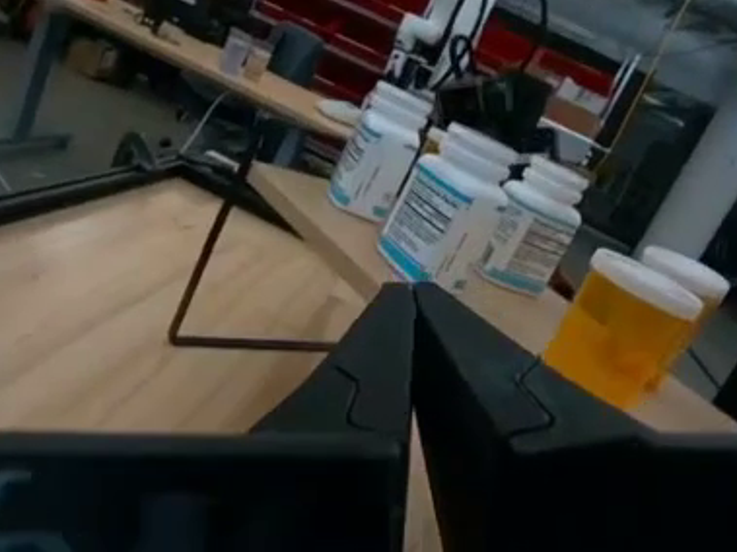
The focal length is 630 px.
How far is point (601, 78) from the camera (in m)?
4.719
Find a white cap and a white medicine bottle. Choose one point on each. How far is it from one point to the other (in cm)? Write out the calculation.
White cap: pixel (627, 273), depth ≈ 27.7 cm
White medicine bottle: pixel (450, 201), depth ≈ 33.5 cm
Gap across the image ≈ 7.7 cm
Depth gap = 33.5 − 27.7 = 5.8 cm
Total distance = √(gap across the image² + depth gap²) = √(7.7² + 5.8²) = 9.6 cm
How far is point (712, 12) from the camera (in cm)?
454.3
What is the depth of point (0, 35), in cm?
465.9
